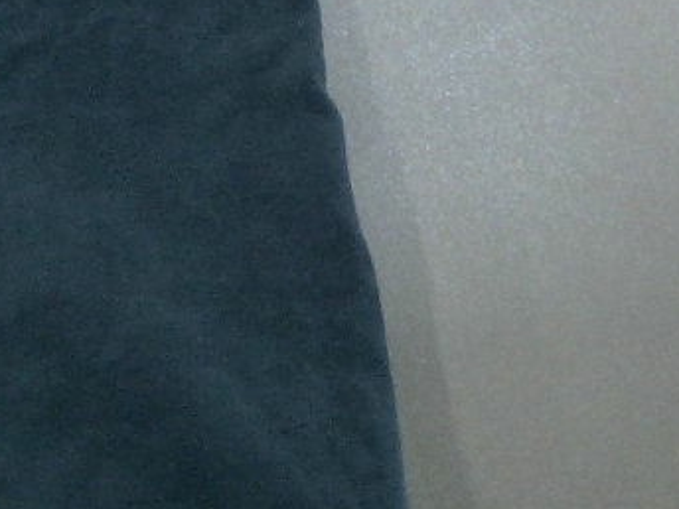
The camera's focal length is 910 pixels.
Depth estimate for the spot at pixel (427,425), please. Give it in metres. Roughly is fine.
0.18 metres.

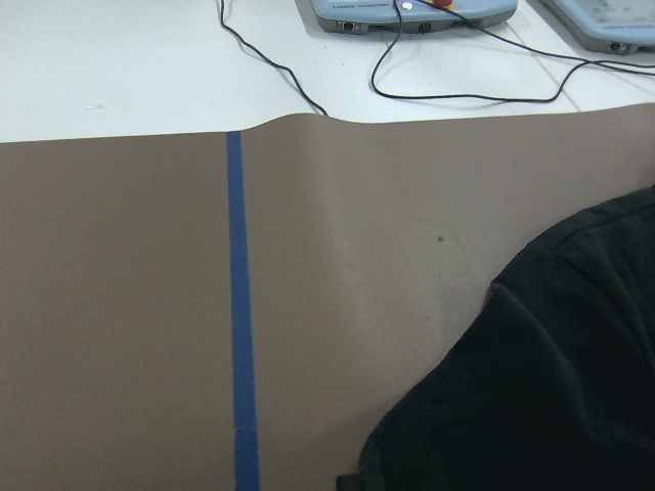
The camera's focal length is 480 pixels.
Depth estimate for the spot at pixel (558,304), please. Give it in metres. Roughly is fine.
0.26 metres.

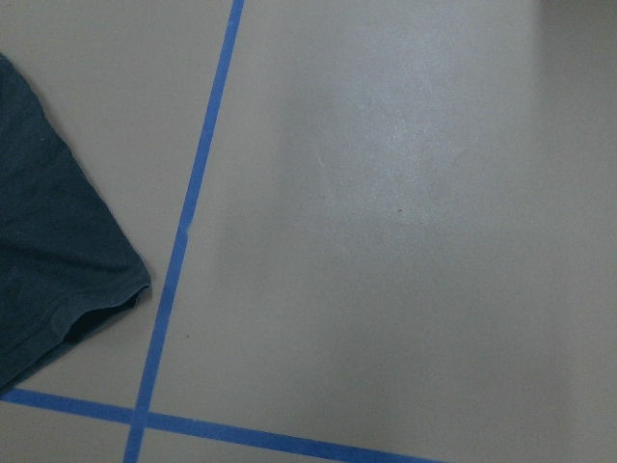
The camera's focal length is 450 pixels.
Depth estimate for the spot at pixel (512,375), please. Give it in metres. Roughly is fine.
0.29 metres.

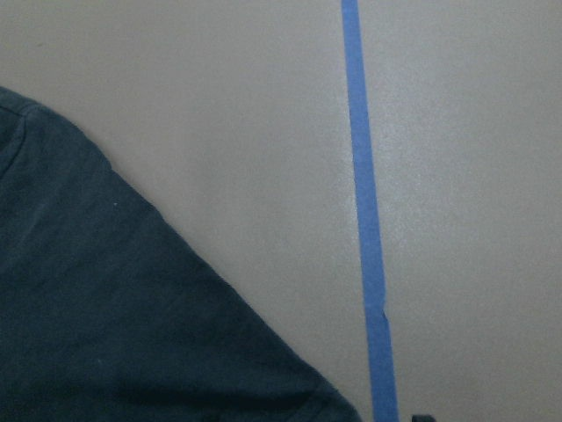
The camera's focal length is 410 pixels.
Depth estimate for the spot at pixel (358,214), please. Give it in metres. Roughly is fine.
0.20 metres.

